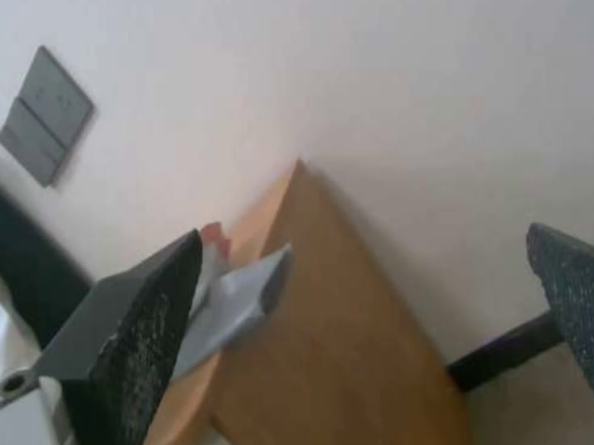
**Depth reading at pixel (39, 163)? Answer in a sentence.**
Pixel (39, 163) appears at a camera distance of 687 mm.

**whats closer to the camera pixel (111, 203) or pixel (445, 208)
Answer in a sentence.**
Weighing pixel (111, 203) against pixel (445, 208) for camera distance, the nearer is pixel (445, 208).

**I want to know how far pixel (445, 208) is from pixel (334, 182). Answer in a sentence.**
The 3D distance between pixel (445, 208) and pixel (334, 182) comes to 165 mm.

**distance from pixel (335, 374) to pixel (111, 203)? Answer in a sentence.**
Pixel (335, 374) and pixel (111, 203) sit about 467 mm from each other.

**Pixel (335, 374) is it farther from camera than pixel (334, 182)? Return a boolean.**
False

